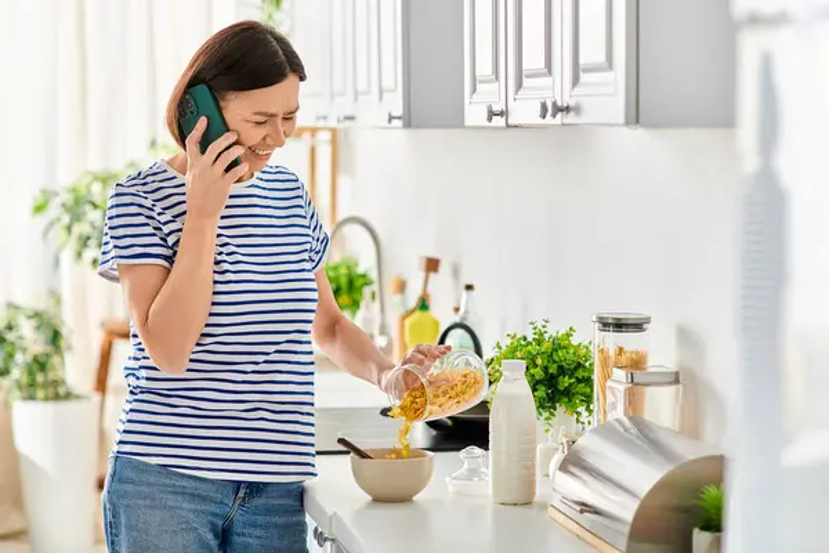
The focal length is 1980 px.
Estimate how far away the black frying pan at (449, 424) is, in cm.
391.1
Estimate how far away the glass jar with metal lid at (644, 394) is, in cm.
334.9
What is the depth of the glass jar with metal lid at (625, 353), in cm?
343.2
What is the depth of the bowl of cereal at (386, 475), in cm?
326.6
